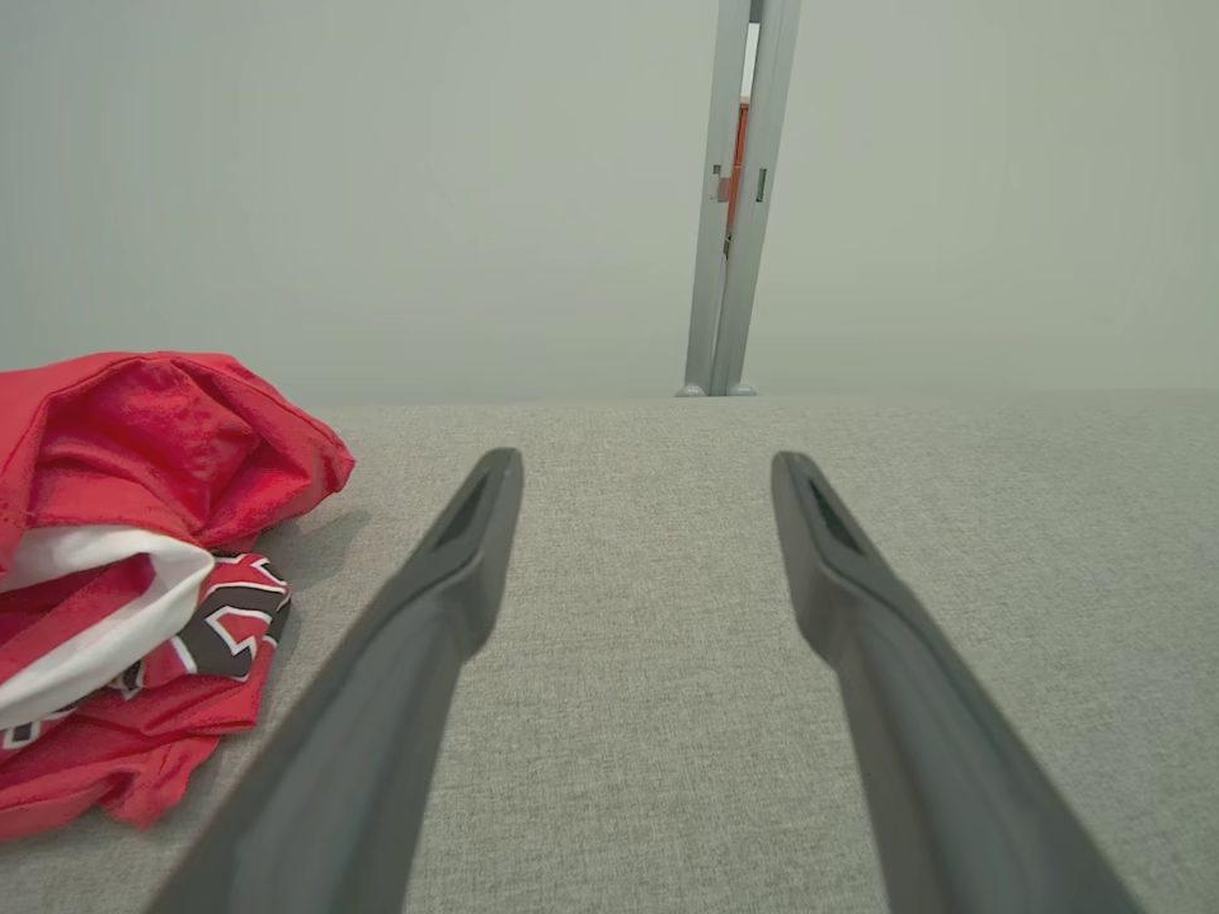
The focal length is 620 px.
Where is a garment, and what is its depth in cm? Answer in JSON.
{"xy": [5, 557], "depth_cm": 15.4}
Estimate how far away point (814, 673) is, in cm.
24.6
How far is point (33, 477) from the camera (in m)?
0.18
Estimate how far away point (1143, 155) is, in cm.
71.3
